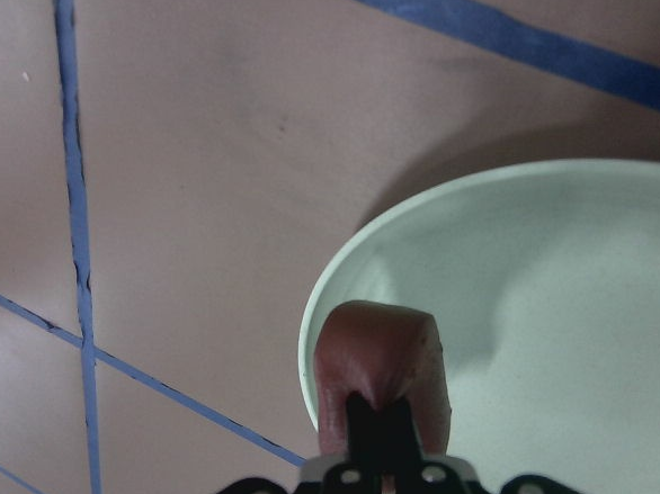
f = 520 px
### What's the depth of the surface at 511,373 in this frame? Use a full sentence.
The estimated depth of the surface at 511,373 from the camera is 0.196 metres.

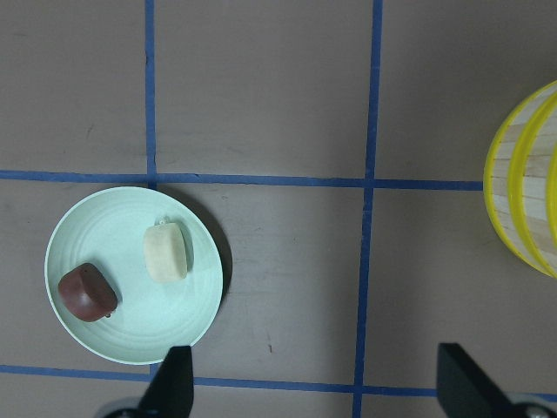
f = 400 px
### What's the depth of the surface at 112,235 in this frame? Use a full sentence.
The estimated depth of the surface at 112,235 from the camera is 0.461 metres.

